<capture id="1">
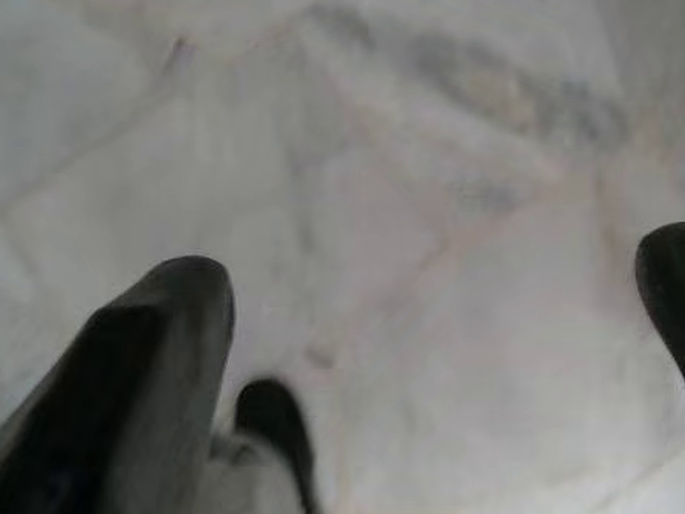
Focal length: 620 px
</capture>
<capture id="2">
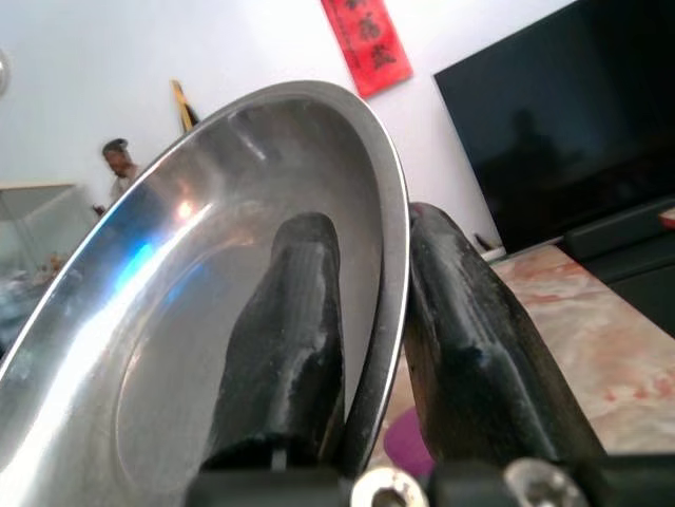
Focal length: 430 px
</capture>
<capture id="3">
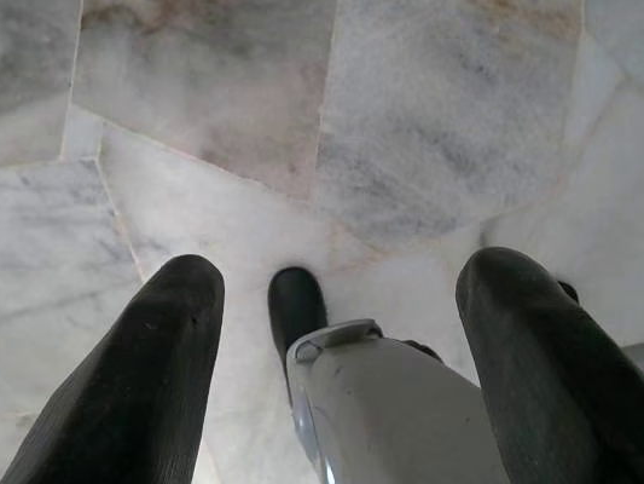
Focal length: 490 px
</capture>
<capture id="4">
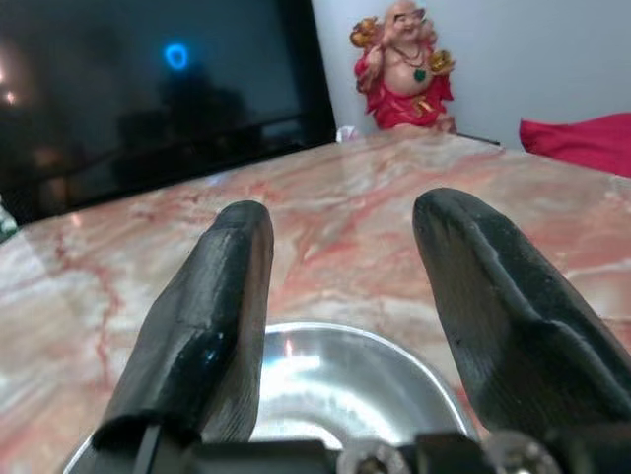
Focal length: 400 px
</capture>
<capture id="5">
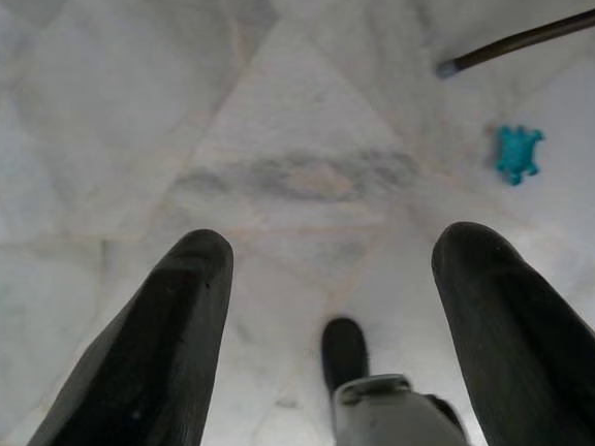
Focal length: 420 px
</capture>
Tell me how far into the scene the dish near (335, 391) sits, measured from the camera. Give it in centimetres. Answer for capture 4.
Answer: roughly 22.0 cm
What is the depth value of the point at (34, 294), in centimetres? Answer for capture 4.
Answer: roughly 46.7 cm
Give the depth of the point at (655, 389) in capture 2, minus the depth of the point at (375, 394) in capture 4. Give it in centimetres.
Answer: 18.1 cm
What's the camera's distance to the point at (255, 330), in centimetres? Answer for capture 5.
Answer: roughly 64.5 cm
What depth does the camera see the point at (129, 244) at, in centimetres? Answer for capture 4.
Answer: roughly 55.7 cm
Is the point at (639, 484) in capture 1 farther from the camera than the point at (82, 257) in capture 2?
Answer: yep
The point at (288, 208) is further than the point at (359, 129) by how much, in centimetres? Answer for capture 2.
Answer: roughly 5.5 cm
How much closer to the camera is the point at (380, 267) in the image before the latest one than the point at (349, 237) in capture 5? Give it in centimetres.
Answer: 29.8 cm
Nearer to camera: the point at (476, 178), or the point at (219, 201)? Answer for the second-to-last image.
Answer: the point at (476, 178)
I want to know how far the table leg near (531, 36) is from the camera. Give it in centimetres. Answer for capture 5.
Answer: roughly 56.7 cm
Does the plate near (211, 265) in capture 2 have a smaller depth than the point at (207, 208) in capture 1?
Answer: yep
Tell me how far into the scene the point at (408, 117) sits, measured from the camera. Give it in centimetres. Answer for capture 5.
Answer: roughly 65.8 cm
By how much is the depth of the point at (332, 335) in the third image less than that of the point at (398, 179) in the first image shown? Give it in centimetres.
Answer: 34.6 cm
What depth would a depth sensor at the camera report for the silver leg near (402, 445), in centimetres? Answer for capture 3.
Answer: roughly 16.1 cm
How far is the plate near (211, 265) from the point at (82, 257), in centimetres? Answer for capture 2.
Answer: roughly 7.2 cm
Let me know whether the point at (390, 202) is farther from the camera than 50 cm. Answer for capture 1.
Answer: yep
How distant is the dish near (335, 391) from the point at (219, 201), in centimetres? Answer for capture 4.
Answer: roughly 48.6 cm
